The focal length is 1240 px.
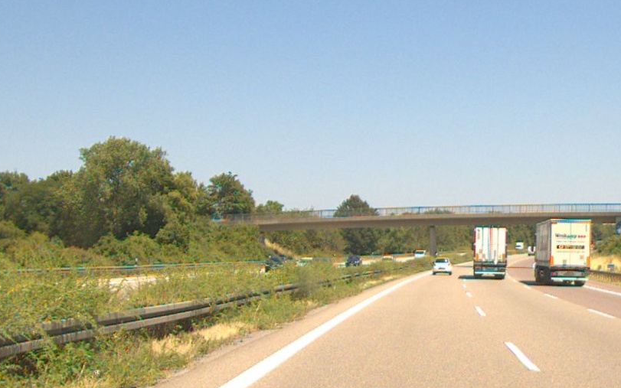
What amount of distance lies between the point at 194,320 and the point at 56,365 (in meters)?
11.4

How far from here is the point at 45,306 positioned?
50.5 ft

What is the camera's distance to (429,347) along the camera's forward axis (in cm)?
2200

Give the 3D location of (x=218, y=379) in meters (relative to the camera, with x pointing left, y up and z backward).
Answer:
(1.19, -2.29, -16.17)

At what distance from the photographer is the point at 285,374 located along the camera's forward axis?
16.8 m

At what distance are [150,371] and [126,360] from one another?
464mm

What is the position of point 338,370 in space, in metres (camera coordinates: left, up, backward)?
(-0.40, -2.37, -17.44)

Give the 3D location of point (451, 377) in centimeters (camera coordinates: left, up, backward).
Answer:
(-187, -234, -1633)

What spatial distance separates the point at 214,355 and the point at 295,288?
2167cm

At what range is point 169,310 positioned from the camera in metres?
22.6

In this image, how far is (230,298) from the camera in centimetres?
2733

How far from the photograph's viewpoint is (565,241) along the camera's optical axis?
75.3 m

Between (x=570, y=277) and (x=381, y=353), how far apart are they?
57.1 meters

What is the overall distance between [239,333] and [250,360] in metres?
6.70

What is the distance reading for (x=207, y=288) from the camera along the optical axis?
1003 inches

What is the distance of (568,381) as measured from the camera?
15978 mm

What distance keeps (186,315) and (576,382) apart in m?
10.2

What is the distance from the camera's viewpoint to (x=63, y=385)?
43.4 ft
